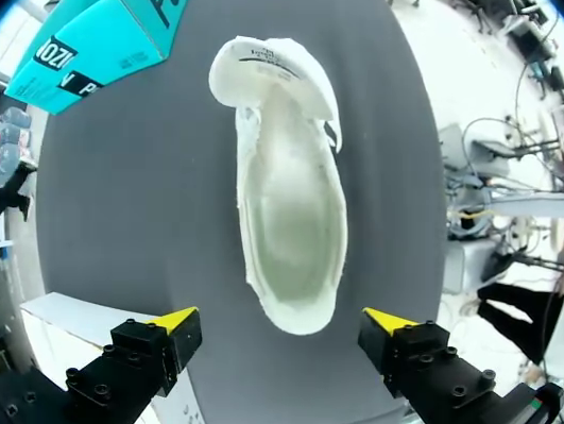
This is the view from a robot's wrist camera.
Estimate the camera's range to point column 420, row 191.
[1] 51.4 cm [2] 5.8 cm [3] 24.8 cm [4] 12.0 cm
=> [3] 24.8 cm
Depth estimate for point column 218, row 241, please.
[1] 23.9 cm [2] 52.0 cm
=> [1] 23.9 cm
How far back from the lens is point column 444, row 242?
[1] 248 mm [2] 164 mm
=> [1] 248 mm
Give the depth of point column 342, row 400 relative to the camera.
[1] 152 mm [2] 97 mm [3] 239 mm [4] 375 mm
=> [3] 239 mm
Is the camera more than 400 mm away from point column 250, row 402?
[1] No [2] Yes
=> [1] No
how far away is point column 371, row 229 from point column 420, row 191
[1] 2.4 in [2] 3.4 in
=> [2] 3.4 in
